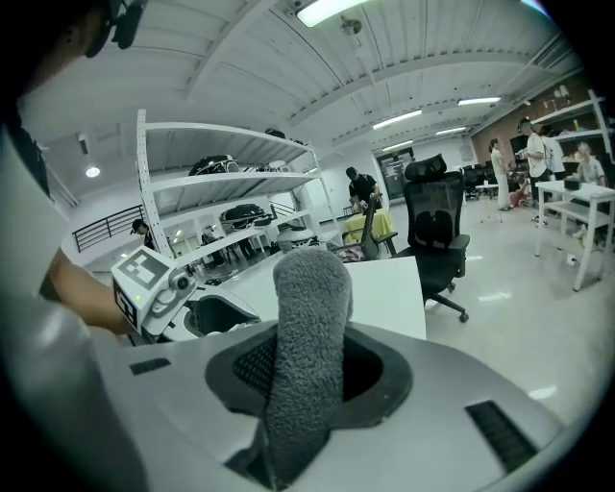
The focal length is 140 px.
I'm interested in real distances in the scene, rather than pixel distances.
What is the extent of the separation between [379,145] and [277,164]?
5507 millimetres

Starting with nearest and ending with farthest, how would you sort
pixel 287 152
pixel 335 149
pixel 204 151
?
1. pixel 204 151
2. pixel 287 152
3. pixel 335 149

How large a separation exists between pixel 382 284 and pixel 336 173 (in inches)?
231.03

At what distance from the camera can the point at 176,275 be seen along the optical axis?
0.15 meters

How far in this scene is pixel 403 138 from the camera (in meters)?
4.21

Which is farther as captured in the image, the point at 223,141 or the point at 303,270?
the point at 223,141

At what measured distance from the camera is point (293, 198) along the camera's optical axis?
2.36 metres

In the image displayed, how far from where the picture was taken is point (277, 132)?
4.748ft

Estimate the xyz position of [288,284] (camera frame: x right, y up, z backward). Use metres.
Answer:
(-0.012, -0.021, -0.080)

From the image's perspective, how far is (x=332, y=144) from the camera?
4014 millimetres

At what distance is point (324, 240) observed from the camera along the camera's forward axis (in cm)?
170.4

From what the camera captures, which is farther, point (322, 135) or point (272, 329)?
point (322, 135)

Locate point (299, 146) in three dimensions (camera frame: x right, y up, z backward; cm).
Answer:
(-14.0, 129.6, -163.5)

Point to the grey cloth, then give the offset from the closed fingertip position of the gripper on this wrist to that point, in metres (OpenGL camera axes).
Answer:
[307,356], offset (0.006, 0.000, 0.045)

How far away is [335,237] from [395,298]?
75.68 inches

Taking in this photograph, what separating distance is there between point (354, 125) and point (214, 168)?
161.47 inches

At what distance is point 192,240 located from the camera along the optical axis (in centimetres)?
518.5

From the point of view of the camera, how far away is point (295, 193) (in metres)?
2.32
